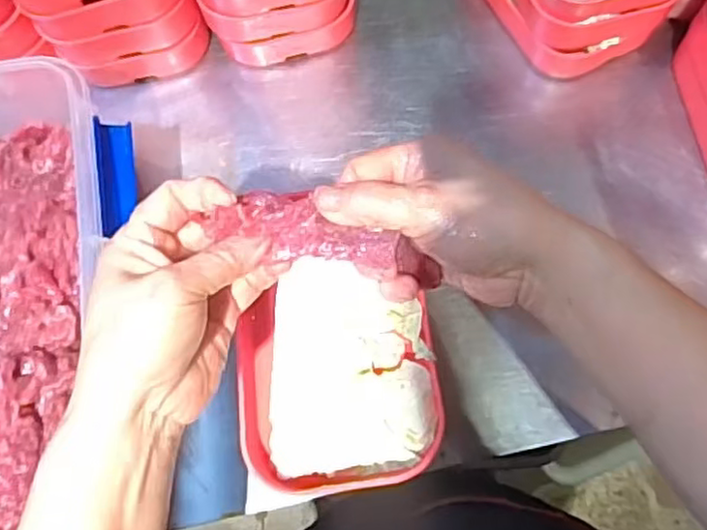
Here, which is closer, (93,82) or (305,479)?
(305,479)

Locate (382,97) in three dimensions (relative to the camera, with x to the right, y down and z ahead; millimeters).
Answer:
(25, -145, 548)

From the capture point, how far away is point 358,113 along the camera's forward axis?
544 millimetres

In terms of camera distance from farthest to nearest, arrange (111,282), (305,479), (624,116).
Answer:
(624,116)
(305,479)
(111,282)

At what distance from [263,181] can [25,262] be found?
0.179 meters

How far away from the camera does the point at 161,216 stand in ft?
1.083

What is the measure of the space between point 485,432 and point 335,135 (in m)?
0.257

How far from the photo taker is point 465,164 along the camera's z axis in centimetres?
30.7

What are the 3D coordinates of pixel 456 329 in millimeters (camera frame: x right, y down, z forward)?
(77, 45, 495)

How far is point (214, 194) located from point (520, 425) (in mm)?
280

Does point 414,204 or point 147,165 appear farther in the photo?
point 147,165

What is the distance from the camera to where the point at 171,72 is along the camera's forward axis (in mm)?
566

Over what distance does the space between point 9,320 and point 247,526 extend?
892mm

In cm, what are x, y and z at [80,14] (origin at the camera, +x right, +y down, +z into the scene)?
(-19.8, -18.3, 46.8)

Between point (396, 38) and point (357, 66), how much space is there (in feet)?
0.147

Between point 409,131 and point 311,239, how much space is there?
242mm

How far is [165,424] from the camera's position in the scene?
306 millimetres

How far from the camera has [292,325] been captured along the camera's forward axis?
44.6 cm

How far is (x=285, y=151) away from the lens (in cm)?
54.2

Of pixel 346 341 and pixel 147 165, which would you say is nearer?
pixel 346 341

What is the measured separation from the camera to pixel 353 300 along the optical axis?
1.476 feet

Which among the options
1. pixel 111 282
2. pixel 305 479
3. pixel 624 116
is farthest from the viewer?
pixel 624 116

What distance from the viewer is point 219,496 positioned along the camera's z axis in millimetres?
481
